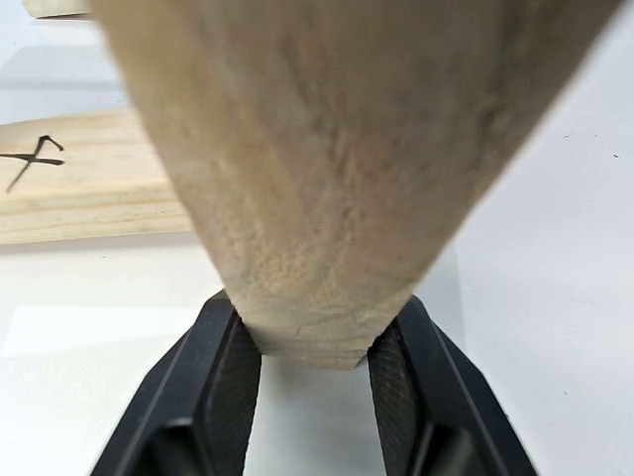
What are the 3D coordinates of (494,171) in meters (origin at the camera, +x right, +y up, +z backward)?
(0.023, 0.011, -0.039)

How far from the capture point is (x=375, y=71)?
0.03 m

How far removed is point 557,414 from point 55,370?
15.5 cm

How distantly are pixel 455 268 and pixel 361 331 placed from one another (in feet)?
0.20

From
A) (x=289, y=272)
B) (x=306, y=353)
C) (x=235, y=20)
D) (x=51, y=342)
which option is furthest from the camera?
(x=51, y=342)

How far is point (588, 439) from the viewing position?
8.4 centimetres

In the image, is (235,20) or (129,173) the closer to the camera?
(235,20)

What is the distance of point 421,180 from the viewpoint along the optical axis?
4.1 centimetres

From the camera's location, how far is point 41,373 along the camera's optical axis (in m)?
0.10

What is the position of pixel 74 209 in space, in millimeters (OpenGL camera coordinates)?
(-80, 17, -100)

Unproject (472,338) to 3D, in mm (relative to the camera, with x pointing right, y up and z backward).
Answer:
(50, -25, -97)

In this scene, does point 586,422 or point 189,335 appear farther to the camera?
point 586,422

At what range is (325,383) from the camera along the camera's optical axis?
89mm

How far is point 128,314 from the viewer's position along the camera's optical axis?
0.11m

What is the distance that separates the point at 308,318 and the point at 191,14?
0.167 ft

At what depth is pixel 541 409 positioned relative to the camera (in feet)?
0.29

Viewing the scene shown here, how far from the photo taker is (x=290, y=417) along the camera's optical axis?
8.5cm

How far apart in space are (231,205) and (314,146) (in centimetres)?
1.7

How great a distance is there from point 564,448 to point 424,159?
0.317 feet

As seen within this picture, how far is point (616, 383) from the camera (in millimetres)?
91

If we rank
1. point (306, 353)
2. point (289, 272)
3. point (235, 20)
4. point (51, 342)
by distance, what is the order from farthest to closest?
point (51, 342), point (306, 353), point (289, 272), point (235, 20)

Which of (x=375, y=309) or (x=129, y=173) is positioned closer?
(x=375, y=309)
